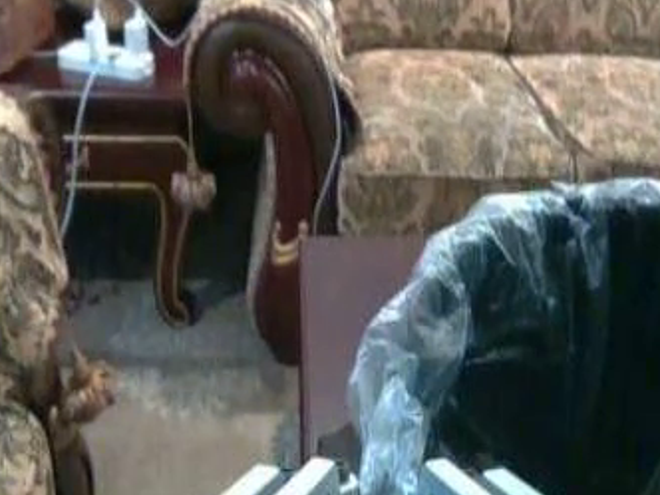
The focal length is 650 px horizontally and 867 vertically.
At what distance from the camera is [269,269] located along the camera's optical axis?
1.48m

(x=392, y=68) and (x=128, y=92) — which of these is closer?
(x=128, y=92)

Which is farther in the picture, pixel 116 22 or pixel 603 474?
pixel 116 22

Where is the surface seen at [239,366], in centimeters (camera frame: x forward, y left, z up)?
(157.6, 21.9, -21.5)

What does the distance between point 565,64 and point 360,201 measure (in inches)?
31.05

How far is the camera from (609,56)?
189.3 cm

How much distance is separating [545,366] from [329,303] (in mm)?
657

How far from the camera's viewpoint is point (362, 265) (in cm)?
96.9

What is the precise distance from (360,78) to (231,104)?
45.1 centimetres

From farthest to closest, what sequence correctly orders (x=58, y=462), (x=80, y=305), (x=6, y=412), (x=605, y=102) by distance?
(x=80, y=305) > (x=605, y=102) > (x=58, y=462) > (x=6, y=412)

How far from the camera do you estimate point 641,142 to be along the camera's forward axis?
4.706ft

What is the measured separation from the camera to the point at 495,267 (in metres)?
0.23

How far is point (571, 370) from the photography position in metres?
0.26

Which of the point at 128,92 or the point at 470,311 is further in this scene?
the point at 128,92

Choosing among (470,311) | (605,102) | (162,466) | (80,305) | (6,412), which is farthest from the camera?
(80,305)

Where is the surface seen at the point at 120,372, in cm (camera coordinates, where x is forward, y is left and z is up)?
(154.6, 50.0, -22.2)

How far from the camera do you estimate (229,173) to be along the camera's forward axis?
1.50 meters

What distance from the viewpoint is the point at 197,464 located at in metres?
1.37

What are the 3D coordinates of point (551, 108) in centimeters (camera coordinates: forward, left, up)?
(158.8, -55.0, 26.1)

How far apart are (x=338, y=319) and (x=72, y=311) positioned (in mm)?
1074

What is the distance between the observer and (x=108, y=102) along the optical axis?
1420 millimetres

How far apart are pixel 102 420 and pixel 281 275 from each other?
46.7 centimetres

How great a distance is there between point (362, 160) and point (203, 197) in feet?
1.18
